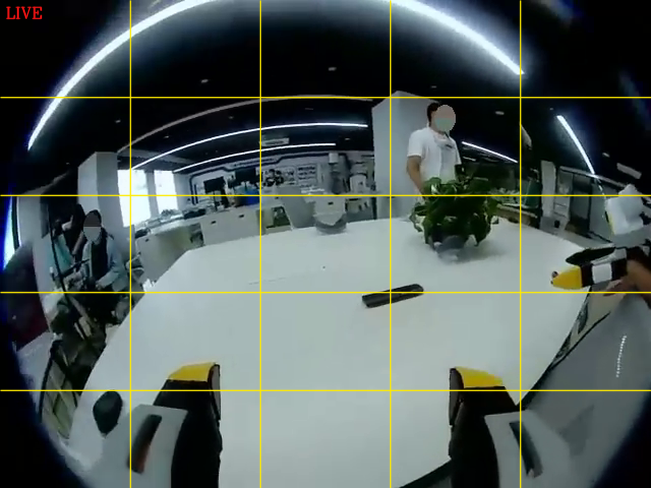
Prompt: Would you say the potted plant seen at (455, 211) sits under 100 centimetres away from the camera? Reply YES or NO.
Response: YES

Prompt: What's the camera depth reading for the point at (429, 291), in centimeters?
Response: approx. 49.1 centimetres

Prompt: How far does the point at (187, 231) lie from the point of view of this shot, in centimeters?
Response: approx. 271.6 centimetres

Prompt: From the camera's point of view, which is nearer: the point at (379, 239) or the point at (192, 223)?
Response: the point at (379, 239)

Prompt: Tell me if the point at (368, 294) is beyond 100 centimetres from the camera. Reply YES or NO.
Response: NO

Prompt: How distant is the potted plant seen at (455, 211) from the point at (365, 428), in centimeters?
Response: approx. 72.9 centimetres

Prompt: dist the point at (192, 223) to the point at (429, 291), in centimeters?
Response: approx. 281.3 centimetres

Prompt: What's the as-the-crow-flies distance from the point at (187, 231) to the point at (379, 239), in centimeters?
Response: approx. 309.3 centimetres

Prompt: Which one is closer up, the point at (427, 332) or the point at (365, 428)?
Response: the point at (365, 428)

